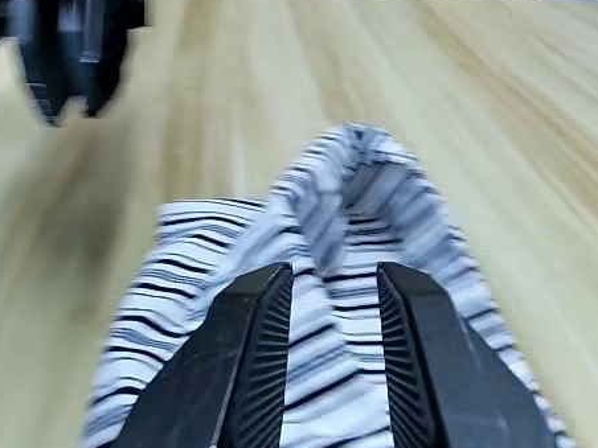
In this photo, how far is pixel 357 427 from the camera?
149 mm

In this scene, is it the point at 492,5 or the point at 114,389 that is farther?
the point at 492,5

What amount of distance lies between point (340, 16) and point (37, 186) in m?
0.427

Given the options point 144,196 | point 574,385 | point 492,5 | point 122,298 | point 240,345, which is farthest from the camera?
point 492,5

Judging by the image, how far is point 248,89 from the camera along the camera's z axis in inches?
15.10

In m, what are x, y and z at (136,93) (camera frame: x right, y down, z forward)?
(-0.139, -0.113, 0.374)

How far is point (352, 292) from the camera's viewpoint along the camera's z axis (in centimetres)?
20.2

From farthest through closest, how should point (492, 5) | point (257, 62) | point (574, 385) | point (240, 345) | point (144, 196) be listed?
point (492, 5)
point (257, 62)
point (144, 196)
point (574, 385)
point (240, 345)

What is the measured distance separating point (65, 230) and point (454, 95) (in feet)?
1.109

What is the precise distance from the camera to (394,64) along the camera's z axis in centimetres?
43.4

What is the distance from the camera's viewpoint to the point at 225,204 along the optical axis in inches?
10.17

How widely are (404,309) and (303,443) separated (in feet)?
0.334

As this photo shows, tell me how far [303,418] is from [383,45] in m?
0.438

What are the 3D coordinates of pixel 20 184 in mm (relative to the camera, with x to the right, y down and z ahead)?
(-175, -24, 278)

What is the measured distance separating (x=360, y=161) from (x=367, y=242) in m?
0.046

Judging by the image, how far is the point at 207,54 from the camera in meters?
0.439

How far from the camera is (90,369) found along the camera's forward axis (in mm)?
178

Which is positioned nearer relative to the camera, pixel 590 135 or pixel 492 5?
pixel 590 135

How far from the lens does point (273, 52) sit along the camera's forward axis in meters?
0.450

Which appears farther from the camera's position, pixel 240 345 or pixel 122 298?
pixel 122 298

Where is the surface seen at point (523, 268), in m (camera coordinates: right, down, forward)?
(0.128, 0.026, 0.217)

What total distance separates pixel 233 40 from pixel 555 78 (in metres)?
0.352

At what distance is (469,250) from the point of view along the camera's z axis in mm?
227
